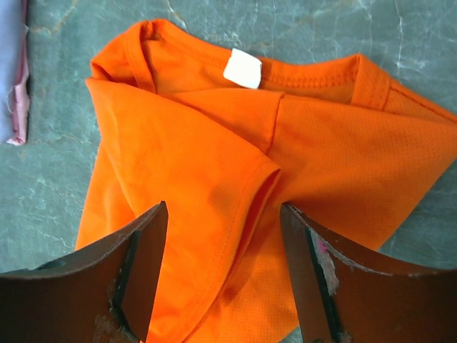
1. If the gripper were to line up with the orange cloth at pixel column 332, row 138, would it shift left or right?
right
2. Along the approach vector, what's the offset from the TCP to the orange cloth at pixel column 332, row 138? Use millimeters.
21
